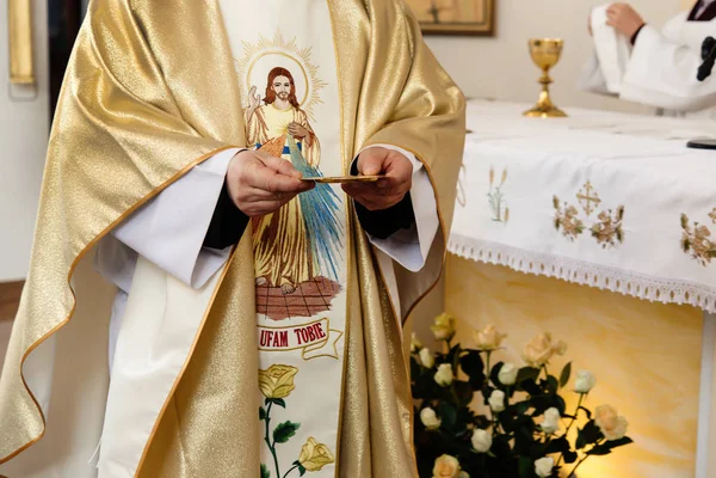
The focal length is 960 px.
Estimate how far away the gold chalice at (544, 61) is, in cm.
335.7
